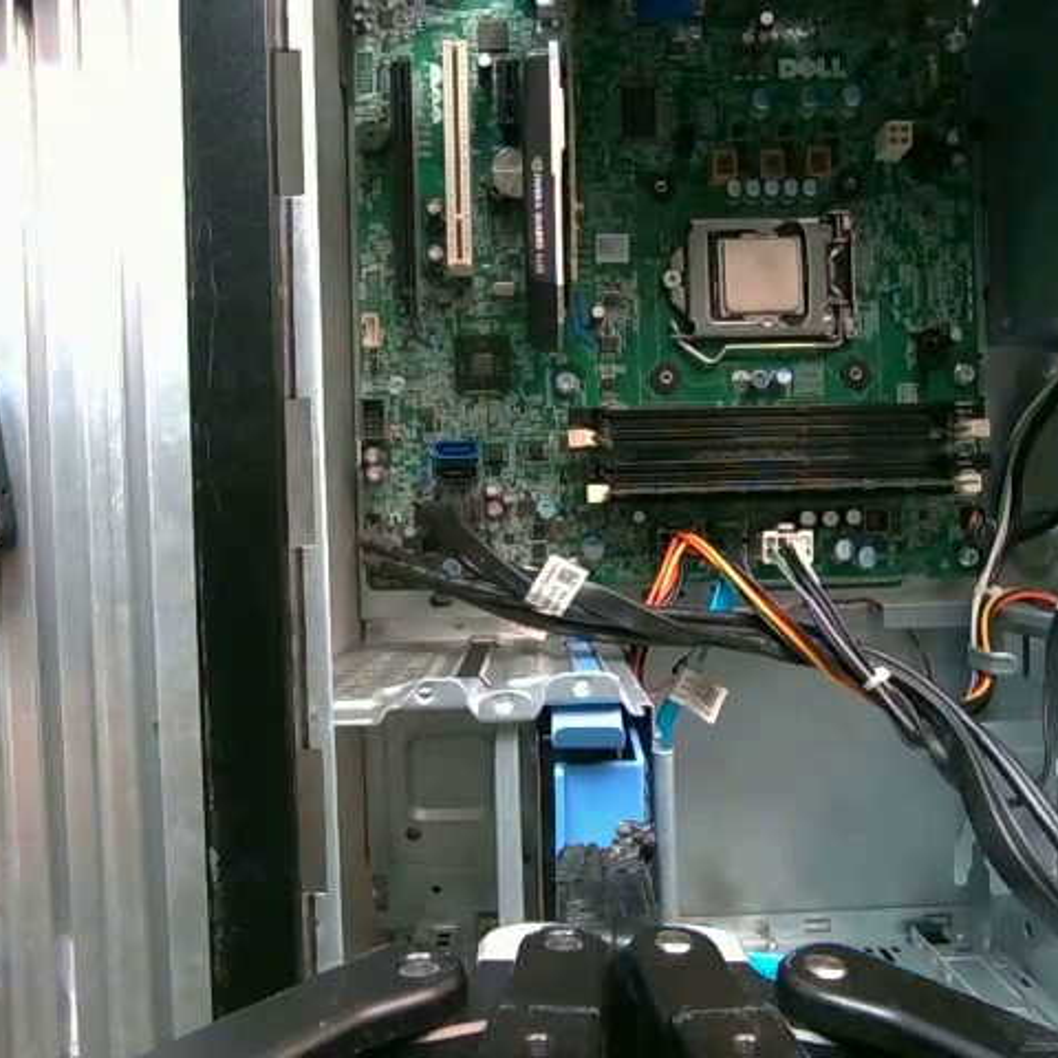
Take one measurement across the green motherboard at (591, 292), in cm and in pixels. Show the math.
Real size ≈ 24.3 cm
Endpoints: (358, 292), (975, 292)
Apparent size = 975 - 358 = 617 px
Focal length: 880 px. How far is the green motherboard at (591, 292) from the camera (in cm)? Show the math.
Depth = focal length · real size / apparent size = 880 · 24.3 / 617 = 34.7 cm
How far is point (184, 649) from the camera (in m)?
0.356
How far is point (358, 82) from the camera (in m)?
0.337
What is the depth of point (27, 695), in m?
0.353
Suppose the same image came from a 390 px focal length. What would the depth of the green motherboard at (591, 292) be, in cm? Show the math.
Depth = focal length · real size / apparent size = 390 · 24.3 / 617 = 15.4 cm
